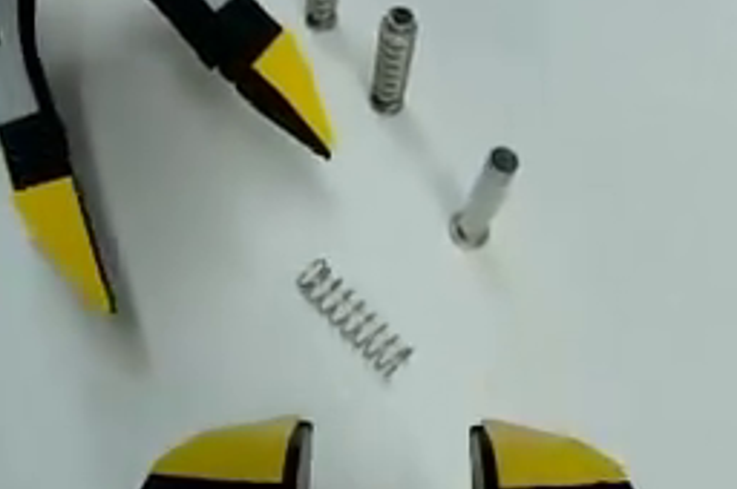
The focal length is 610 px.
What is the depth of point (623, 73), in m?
0.319
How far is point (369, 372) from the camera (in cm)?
22.3
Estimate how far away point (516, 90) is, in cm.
30.4
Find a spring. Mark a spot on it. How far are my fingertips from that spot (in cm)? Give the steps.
Where the fingertips would meet: at (395, 441), depth ≈ 12.5 cm
Spring: at (326, 291), depth ≈ 23.8 cm
Ahead = object depth - fingertip depth = 23.8 - 12.5 = 11.3 cm
Right of the fingertips ≈ -2.4 cm
Down from the fingertips ≈ -1.1 cm
Straight-line distance = √(ahead² + right² + down²) = √(11.3² + (-2.4)² + (-1.1)²) = 11.6 cm
